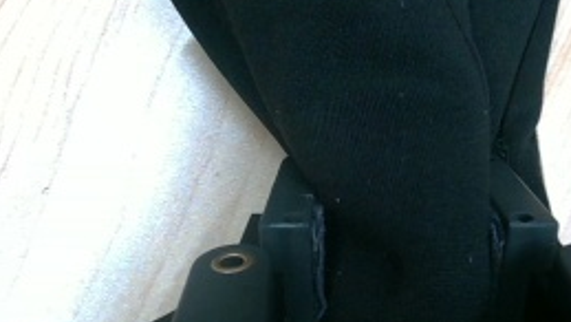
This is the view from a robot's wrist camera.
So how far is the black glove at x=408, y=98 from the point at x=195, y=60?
About 63 mm.
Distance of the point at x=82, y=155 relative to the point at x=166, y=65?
About 29 mm.
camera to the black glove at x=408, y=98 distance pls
About 80 mm.
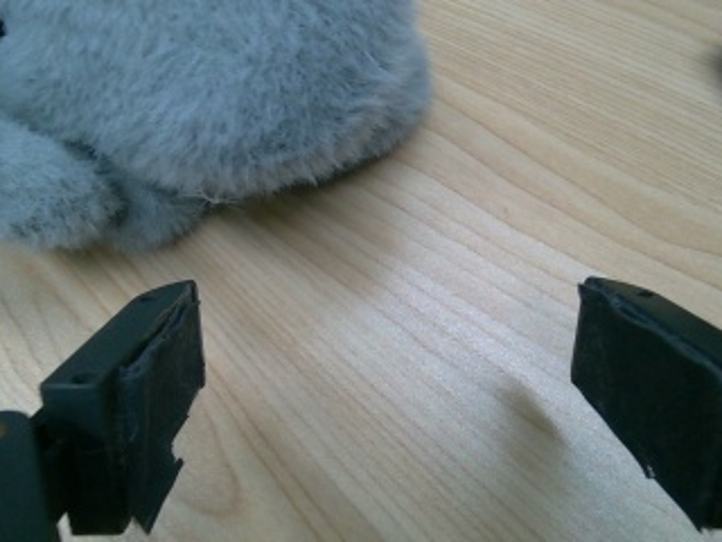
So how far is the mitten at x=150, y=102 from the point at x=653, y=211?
About 138 mm.
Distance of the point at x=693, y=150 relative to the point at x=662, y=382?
About 115 mm.
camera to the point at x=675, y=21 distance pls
About 190 mm.
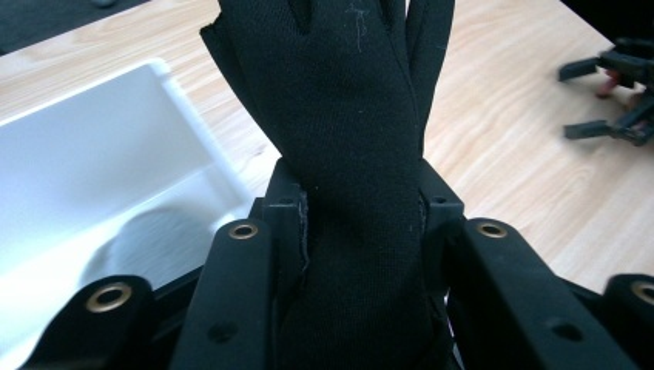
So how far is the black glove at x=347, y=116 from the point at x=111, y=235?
About 290 mm.
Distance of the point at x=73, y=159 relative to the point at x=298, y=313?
About 213 mm.
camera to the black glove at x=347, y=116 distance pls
About 84 mm.
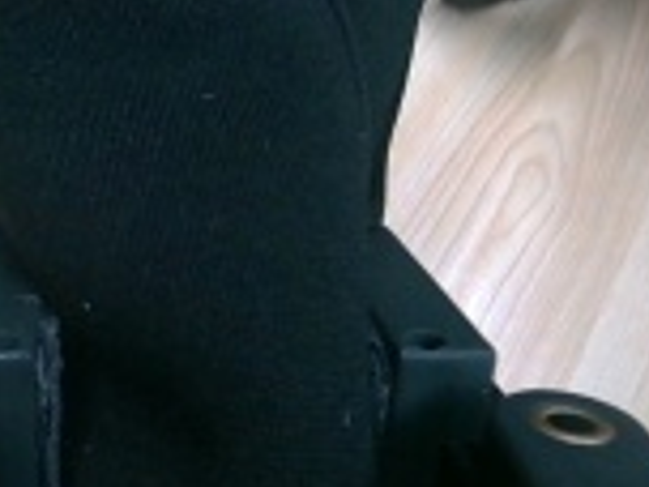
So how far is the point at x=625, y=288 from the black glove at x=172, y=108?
About 231 mm.
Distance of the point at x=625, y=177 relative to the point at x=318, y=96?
About 238 mm.
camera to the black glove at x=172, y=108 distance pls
About 82 mm.
